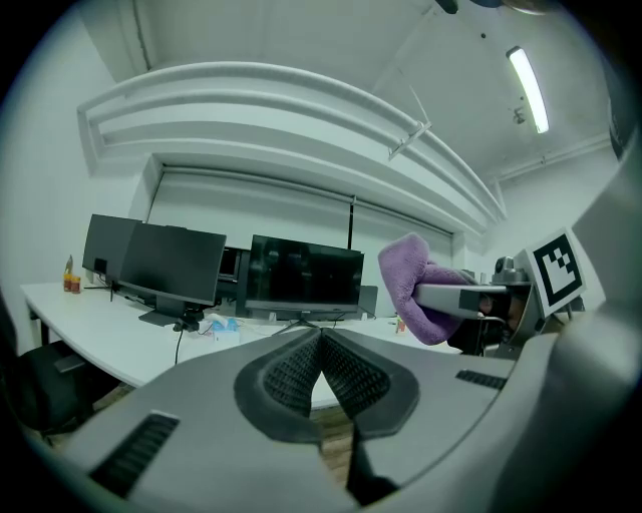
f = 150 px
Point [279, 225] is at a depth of 119.7 cm.
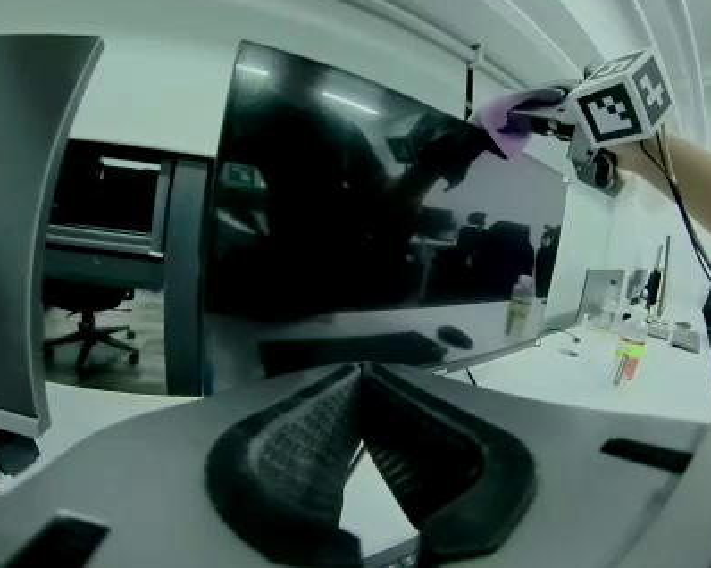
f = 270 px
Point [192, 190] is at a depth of 58.7 cm.
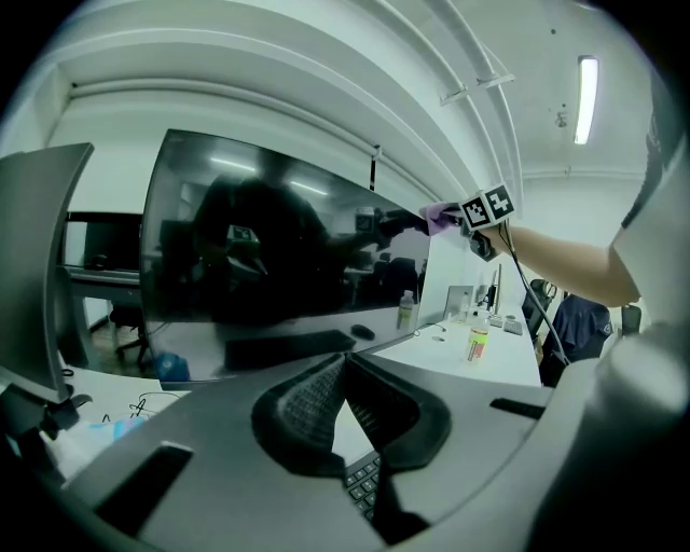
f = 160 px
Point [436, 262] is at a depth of 141.5 cm.
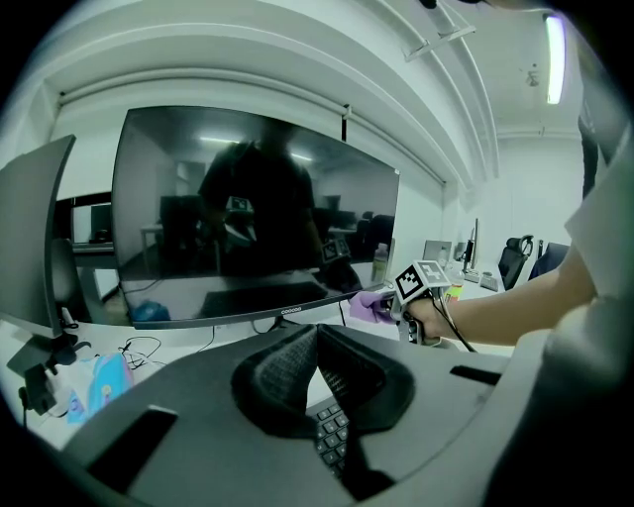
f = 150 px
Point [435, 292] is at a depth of 23.2 cm.
